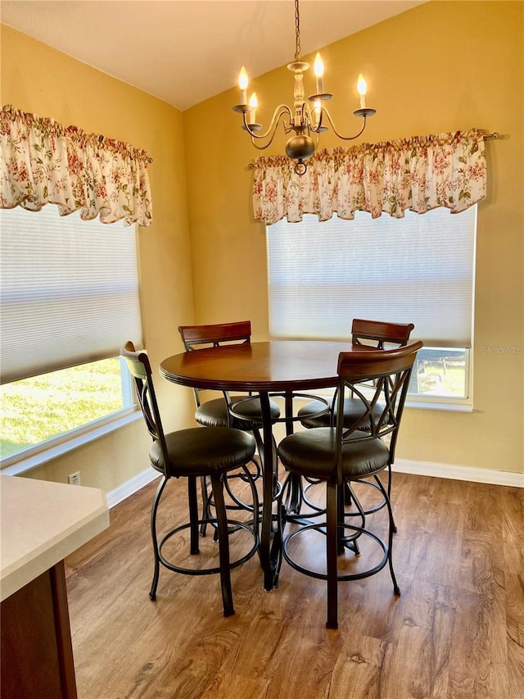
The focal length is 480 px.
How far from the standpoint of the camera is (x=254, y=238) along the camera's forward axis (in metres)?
3.60

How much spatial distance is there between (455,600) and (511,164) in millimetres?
2390

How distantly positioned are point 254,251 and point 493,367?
1.82 m

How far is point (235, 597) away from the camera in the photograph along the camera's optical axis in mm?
2109

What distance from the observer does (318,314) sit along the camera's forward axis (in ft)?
11.5

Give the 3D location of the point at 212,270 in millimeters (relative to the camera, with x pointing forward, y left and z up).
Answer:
(3758, 384, 616)

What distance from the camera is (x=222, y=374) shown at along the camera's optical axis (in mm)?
1977

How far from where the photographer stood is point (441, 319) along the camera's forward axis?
3.18 meters

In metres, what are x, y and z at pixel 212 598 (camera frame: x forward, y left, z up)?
(2.11, 0.22, -1.08)

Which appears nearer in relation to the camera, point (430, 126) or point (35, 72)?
point (35, 72)

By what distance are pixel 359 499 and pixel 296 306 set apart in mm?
1413

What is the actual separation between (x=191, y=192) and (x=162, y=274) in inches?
29.2

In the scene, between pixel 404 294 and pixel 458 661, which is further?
pixel 404 294

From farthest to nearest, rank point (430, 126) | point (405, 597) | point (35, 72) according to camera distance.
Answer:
1. point (430, 126)
2. point (35, 72)
3. point (405, 597)

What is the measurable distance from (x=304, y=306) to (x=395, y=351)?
1.83 m

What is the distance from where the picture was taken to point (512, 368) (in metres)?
3.02

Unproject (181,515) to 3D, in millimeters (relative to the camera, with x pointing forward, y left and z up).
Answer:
(2816, 469, -966)

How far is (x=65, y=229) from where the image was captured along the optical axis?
2.65 metres

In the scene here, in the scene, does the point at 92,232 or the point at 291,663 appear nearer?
the point at 291,663

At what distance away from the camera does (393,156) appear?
120 inches

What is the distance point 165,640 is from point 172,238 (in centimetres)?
260

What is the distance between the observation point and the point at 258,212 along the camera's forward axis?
345cm

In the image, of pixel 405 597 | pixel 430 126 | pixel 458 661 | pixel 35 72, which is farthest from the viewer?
pixel 430 126
